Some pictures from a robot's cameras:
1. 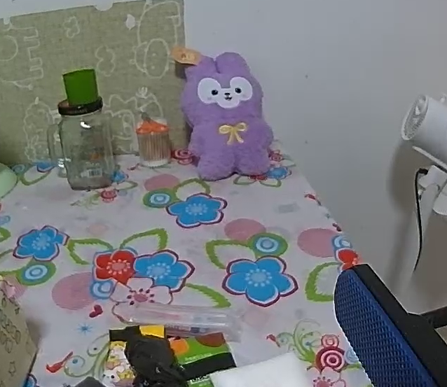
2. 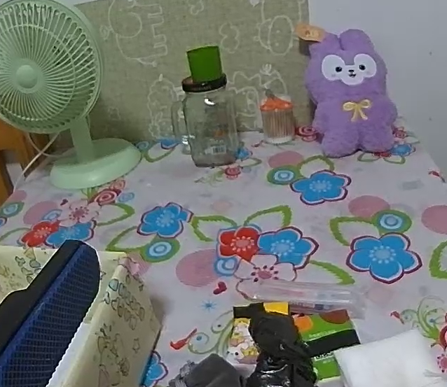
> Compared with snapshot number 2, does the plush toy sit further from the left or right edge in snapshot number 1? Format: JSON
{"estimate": "right"}
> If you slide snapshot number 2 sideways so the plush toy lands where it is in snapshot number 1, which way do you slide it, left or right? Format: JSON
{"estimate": "left"}
